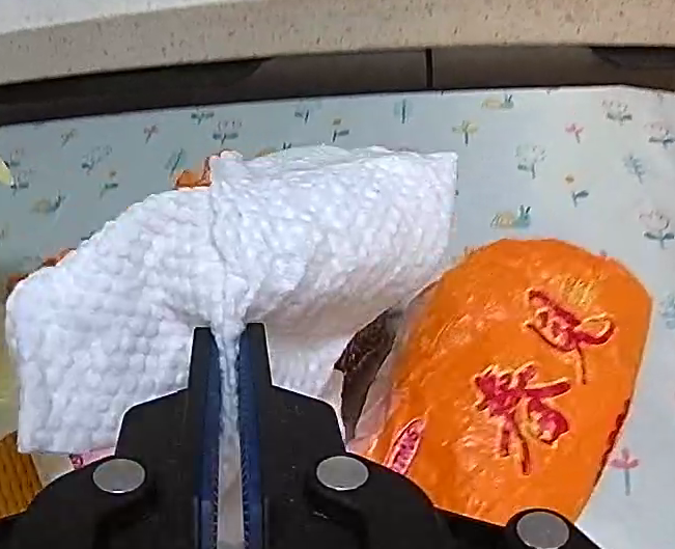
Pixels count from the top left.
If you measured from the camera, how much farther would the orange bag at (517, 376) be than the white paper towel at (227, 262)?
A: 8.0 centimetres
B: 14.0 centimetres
A: 8.0 centimetres
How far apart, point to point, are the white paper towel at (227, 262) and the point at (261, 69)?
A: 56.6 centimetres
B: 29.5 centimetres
B: 29.5 centimetres
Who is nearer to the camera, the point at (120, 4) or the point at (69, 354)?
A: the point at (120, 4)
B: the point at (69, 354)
B: the point at (69, 354)
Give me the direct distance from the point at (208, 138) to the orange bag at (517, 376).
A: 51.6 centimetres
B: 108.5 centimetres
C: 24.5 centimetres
C: 24.5 centimetres
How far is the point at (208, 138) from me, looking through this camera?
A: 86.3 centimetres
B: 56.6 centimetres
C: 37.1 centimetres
C: 37.1 centimetres
